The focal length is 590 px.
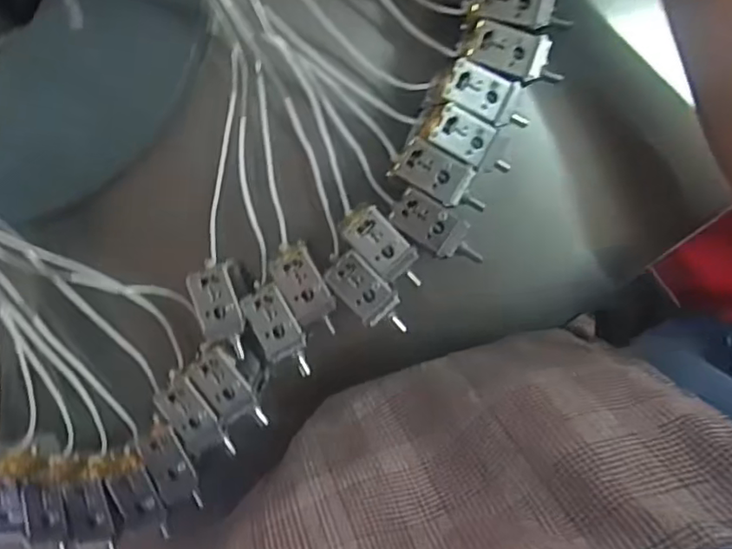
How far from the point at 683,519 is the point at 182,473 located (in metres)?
0.234

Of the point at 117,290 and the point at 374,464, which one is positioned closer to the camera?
the point at 374,464

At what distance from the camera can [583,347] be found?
0.306 m

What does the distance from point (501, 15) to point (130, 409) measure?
0.310m

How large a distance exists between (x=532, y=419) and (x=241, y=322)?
150 millimetres

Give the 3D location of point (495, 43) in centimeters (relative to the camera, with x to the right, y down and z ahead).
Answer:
(6.6, -12.0, 30.8)

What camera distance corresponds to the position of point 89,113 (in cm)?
35.2

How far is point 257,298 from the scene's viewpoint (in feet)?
1.033

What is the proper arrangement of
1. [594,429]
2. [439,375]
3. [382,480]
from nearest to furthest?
[594,429], [382,480], [439,375]

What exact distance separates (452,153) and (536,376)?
0.117 metres

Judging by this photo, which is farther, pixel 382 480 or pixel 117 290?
pixel 117 290

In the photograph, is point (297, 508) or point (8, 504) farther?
point (8, 504)

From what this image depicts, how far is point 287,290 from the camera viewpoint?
31.4 centimetres

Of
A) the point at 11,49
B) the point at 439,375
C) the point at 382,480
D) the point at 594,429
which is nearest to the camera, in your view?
the point at 594,429

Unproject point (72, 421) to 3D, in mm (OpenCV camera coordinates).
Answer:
(-186, 92, 364)

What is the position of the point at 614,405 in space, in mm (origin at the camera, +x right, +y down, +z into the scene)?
(97, 51, 249)

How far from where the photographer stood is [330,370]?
0.422 m

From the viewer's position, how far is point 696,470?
21.6 cm

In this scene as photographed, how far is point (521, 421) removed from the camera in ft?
0.833

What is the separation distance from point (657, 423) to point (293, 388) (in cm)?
24.7

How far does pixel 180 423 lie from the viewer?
0.317 meters

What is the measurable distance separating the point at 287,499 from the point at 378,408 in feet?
0.207

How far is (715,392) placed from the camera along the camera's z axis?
261 mm
